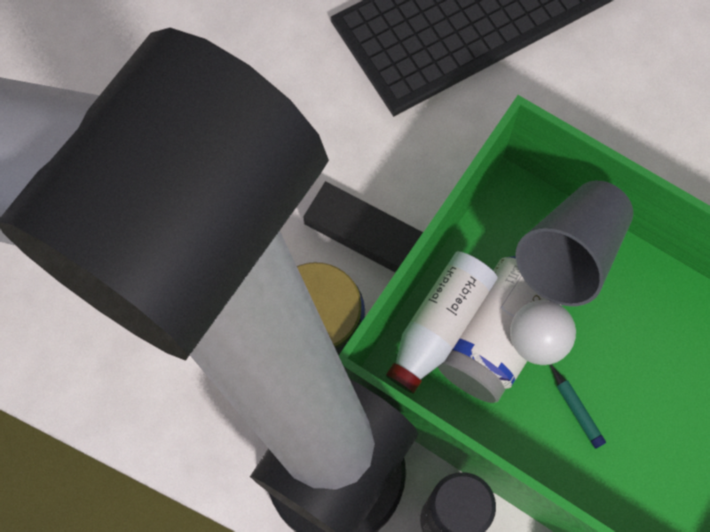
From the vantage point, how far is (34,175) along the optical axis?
17.41 inches

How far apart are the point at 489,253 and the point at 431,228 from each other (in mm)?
135

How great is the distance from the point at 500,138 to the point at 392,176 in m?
0.140

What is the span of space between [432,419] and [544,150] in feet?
0.984

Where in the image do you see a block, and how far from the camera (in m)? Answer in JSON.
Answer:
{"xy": [361, 227], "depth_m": 1.050}

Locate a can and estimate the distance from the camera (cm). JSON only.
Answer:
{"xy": [459, 505], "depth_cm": 85.7}

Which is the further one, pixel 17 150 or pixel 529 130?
pixel 529 130

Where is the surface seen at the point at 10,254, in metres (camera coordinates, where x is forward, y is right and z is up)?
(1.064, -0.340, 0.012)

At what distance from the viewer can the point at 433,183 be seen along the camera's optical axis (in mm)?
1090

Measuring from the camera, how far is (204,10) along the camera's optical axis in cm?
115.2

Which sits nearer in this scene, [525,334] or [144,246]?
[144,246]

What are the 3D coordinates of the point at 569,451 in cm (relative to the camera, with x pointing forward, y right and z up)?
(100.2, 19.9, -17.3)

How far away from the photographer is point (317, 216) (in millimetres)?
1053

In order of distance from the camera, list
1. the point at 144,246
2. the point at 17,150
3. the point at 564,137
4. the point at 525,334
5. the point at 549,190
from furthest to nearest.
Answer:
1. the point at 549,190
2. the point at 564,137
3. the point at 525,334
4. the point at 17,150
5. the point at 144,246

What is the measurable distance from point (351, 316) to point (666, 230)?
0.320 metres

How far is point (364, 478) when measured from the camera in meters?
0.837

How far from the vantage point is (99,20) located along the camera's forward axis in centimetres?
114.7

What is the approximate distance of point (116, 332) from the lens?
103.9cm

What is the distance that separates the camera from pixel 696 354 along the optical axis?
3.386ft
